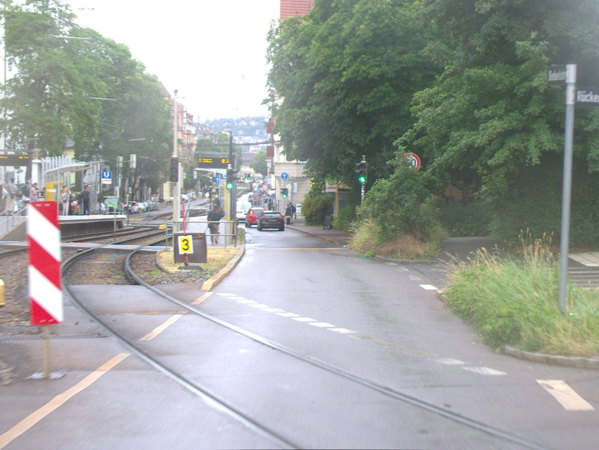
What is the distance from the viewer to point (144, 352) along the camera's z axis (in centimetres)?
1082

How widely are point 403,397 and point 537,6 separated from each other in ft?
74.1

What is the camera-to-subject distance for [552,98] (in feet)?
97.0

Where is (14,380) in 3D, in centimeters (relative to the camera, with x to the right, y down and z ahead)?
(-228, 123, 1028)

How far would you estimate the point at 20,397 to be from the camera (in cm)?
1020

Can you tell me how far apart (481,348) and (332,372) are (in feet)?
8.26

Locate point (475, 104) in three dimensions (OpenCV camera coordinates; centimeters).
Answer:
(421, -287, 3065)

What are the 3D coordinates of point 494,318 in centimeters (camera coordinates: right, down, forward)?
(225, 107, 1477)

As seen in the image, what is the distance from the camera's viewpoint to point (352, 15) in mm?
51554

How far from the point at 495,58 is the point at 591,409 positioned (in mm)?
23809

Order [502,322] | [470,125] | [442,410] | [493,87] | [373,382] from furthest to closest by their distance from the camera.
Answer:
1. [470,125]
2. [493,87]
3. [502,322]
4. [373,382]
5. [442,410]

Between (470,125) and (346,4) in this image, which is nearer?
(470,125)

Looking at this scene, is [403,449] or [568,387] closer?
[403,449]

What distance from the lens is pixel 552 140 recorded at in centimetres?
2888

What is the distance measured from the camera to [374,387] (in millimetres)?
9993

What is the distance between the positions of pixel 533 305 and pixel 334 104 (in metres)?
41.0

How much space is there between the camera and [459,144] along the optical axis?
29.7 m

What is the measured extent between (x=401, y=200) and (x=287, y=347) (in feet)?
72.1

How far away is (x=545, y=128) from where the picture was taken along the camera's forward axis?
1172 inches

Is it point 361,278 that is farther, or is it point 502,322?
point 361,278

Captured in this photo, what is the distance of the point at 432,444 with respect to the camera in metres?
7.82

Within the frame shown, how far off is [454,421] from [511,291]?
20.3 ft

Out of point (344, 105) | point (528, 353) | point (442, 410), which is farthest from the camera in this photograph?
point (344, 105)
